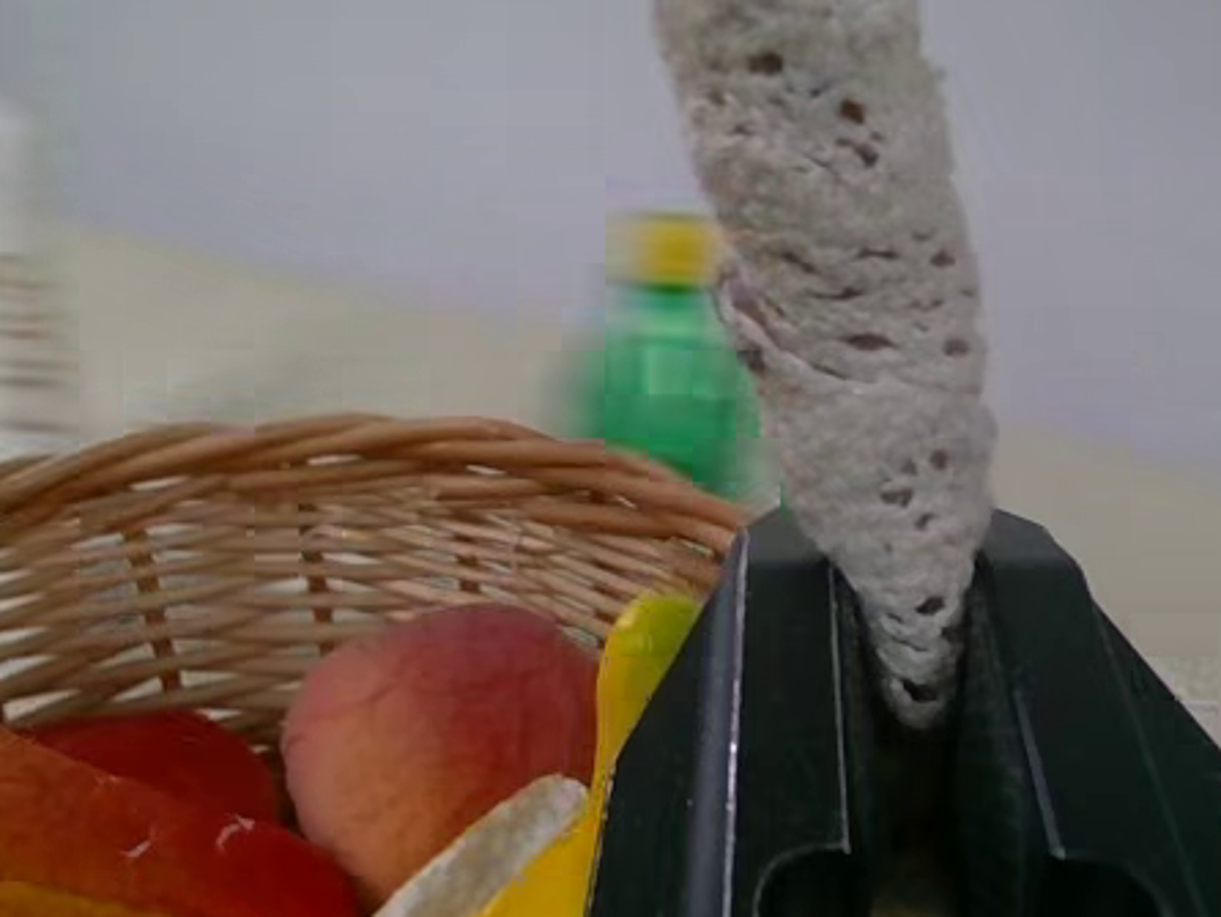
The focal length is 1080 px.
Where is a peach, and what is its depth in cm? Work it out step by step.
Location: (442, 713)
Edge pixels: (296, 812), (578, 648)
Span in the image = √((578 − 296)² + (812 − 648)²) = 326 px
Physical span ≈ 5.9 cm
Distance = focal length × physical span ÷ span in the image = 1080 × 5.9 ÷ 326 = 19.5 cm
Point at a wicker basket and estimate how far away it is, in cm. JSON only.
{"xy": [173, 565], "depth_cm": 22.7}
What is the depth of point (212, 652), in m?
0.233
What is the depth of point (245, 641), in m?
0.235
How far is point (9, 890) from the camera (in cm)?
14.6
